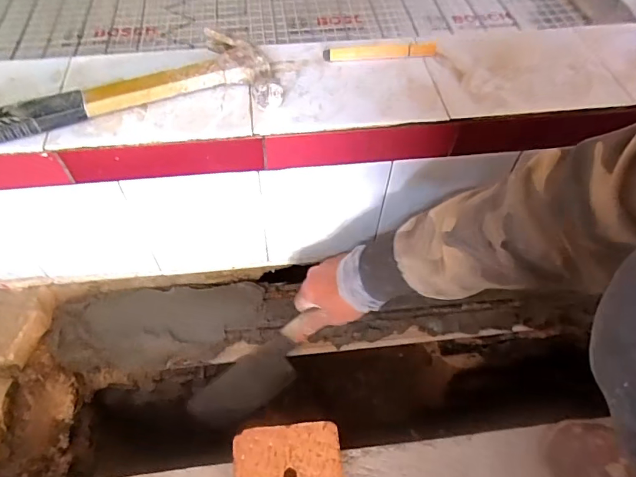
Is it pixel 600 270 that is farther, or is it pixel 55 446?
pixel 55 446

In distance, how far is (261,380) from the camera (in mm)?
650

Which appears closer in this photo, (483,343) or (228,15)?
(483,343)

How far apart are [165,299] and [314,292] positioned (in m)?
0.241

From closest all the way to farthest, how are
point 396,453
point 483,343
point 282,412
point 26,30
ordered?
point 396,453 → point 483,343 → point 282,412 → point 26,30

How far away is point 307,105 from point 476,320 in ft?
1.363

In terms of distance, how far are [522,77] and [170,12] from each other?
231.6 cm

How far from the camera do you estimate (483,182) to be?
1.888 feet

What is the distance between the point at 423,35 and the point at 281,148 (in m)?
2.277

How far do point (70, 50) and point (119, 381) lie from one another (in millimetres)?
1907

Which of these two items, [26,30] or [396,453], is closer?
[396,453]

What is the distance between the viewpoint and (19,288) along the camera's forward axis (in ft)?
2.100

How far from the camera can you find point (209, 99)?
1.597ft

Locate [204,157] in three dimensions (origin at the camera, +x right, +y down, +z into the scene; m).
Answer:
(-0.118, -0.084, 0.475)

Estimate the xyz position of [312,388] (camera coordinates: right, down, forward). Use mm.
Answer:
(-13, 332, 1025)

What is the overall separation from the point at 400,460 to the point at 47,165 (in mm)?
488

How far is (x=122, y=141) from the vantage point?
0.452m

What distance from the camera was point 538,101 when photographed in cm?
50.0

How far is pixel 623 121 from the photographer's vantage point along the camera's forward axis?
51.4cm

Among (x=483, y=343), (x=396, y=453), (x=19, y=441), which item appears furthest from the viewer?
(x=483, y=343)

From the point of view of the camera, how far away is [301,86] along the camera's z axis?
0.507m

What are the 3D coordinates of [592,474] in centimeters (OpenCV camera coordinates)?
(28.3, 24.4, 48.4)

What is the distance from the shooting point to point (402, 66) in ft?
1.758
